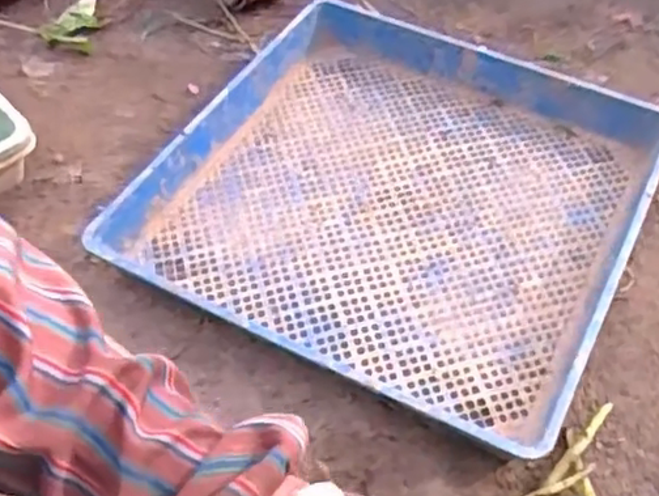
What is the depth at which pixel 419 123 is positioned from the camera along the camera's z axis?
0.81 m

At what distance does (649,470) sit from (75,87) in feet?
2.29

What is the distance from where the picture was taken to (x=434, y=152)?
2.574ft

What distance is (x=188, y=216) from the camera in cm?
74.4

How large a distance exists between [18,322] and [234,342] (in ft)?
1.16

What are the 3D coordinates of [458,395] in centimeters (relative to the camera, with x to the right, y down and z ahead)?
(10.2, 11.7, 62.1)

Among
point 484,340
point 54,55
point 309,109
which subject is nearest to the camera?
point 484,340

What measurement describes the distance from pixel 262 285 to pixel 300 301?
3.9 centimetres

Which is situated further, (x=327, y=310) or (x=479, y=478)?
(x=327, y=310)

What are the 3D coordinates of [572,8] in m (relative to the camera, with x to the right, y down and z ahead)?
(0.289, -0.285, 0.918)

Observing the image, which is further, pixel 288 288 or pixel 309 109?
pixel 309 109

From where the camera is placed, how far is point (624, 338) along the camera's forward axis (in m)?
0.66

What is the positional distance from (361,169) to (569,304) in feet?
0.79

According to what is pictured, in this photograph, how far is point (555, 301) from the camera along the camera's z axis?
672 mm

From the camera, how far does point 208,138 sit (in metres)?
0.77

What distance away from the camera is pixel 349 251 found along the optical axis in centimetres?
71.7

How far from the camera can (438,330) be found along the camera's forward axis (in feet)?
2.15

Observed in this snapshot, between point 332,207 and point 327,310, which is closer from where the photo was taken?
point 327,310

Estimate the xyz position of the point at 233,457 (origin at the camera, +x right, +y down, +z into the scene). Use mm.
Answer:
(-40, 88, 332)

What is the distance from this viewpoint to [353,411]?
24.40 inches

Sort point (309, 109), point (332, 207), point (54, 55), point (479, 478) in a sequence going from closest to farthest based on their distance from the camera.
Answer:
point (479, 478) < point (332, 207) < point (309, 109) < point (54, 55)

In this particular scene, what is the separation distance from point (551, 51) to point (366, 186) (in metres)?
0.30

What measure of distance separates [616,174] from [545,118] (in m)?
0.09
